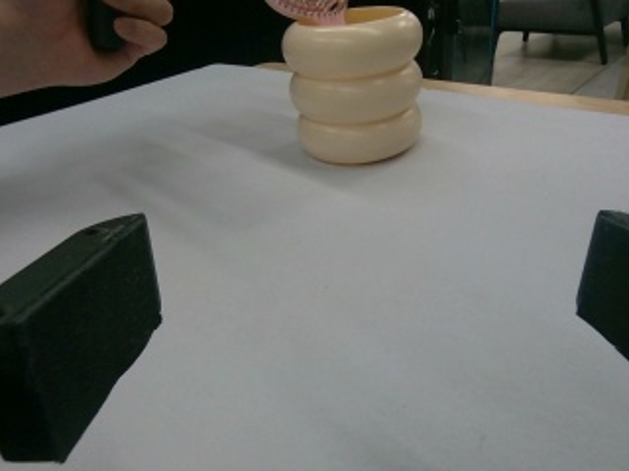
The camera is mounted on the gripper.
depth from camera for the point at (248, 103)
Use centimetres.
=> 50.8
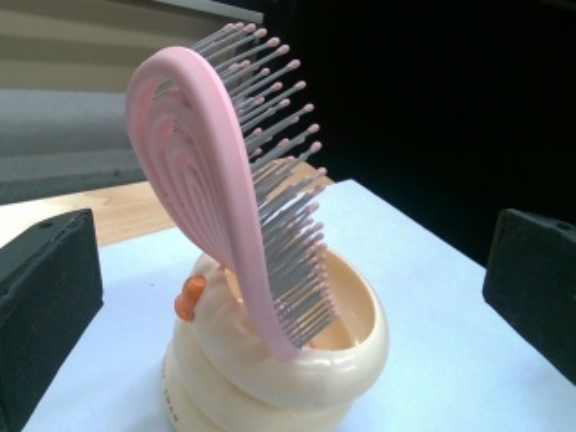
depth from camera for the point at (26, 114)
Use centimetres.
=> 169.1
